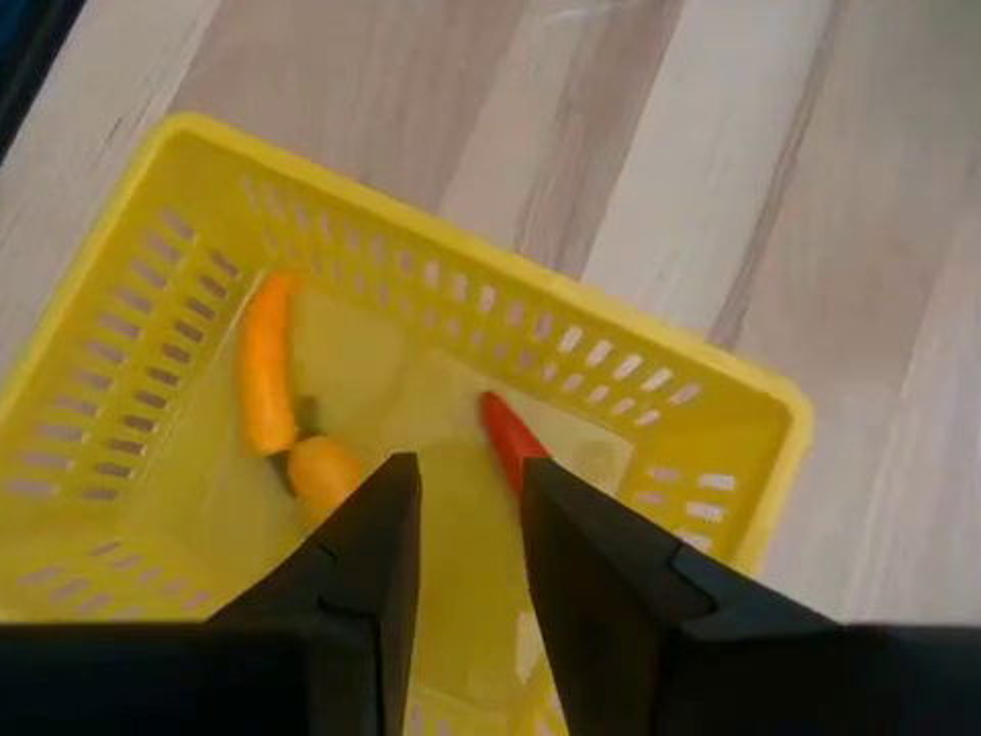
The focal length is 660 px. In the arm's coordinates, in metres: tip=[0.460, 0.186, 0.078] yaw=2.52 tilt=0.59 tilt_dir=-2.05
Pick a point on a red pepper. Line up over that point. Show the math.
Red pepper: at (516, 442)
Going straight down, the gripper lands at: (474, 499)
Offset right in the picture ≈ 0.011 m
Offset up in the picture ≈ 0.014 m
Picture right, in the arm's axes = (cos(yaw), sin(yaw)) = (cos(2.52), sin(2.52)) = (-0.813, 0.582)
Picture up, in the arm's axes = (-sin(yaw), cos(yaw)) = (-0.582, -0.813)
Move = offset right × picture right + offset up × picture up = 0.011 × (-0.813, 0.582) + 0.014 × (-0.582, -0.813) = (-0.017, -0.005) m
New position = tip + move = (0.460, 0.186) + (-0.017, -0.005) = (0.443, 0.181) m
Distance to move = √((-0.017)² + (-0.005)²) = 0.018 m
Lined up already (within 0.02 m)? 0.018 < 0.02, so yes
